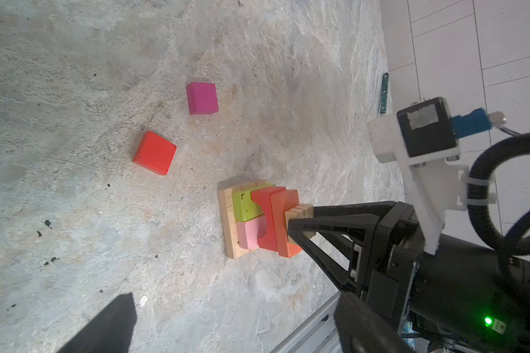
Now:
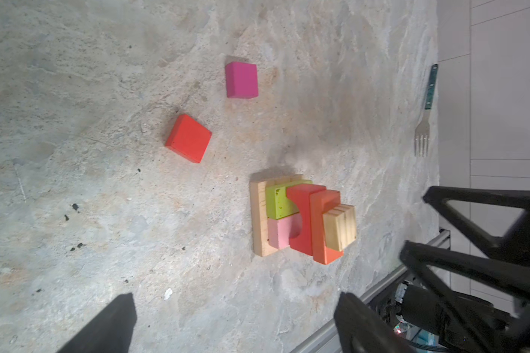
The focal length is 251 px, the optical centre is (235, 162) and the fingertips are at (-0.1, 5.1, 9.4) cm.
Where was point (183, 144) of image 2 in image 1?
[149, 158]
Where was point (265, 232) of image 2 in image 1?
[234, 235]
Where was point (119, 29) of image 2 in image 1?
[83, 60]
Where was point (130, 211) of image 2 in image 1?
[102, 224]
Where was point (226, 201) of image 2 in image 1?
[196, 209]
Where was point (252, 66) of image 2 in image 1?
[211, 85]
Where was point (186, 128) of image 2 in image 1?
[151, 144]
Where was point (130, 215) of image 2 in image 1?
[102, 228]
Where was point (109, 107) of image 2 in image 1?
[77, 130]
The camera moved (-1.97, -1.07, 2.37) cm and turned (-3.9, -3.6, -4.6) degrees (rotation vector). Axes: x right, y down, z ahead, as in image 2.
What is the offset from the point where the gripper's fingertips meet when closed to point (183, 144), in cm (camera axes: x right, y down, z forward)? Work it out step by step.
In image 1: (149, 158)
Lens distortion: small
Corrected for the turn = (149, 158) rotated by (3.9, 3.6, 4.6) degrees = (167, 135)
Parallax in x = 167 - 183 = -16 px
Pixels from centre = 167 - 235 = -68 px
Depth = (focal length * move right - pixels from centre * move ahead) / parallax = (251 * (-1.97) - (-68) * 2.37) / (-16) = (-494.47 - (-161.16)) / (-16) = -333.31 / (-16) = 20.8 cm
Right of the camera = (x - centre x) * depth / focal length = (183 - 235) * 20.8 / 251 = -4.3 cm
Down from the camera = (y - centre y) * depth / focal length = (144 - 162) * 20.8 / 251 = -1.5 cm
From the fingertips = (right, down, depth) - fingertips = (-4.3, -1.5, 20.8) - (-0.1, 5.1, 9.4) = (-4.2, -6.6, 11.4) cm
Between the fingers? no
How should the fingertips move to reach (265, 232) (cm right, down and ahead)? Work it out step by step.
In image 1: (234, 235)
Lens distortion: small
Corrected for the turn = (234, 235) rotated by (3.9, 3.6, 4.6) degrees = (245, 217)
Parallax in x = 245 - 265 = -20 px
Pixels from centre = 245 - 235 = 10 px
Depth = (focal length * move right - pixels from centre * move ahead) / parallax = (251 * (-1.97) - 10 * 2.37) / (-20) = (-494.47 - 23.7) / (-20) = -518.17 / (-20) = 25.9 cm
Right of the camera: about 3.0 cm
Down from the camera: about 6.7 cm
From the fingertips = (right, down, depth) - fingertips = (3.0, 6.7, 25.9) - (-0.1, 5.1, 9.4) = (3.1, 1.6, 16.5) cm
Between the fingers? no
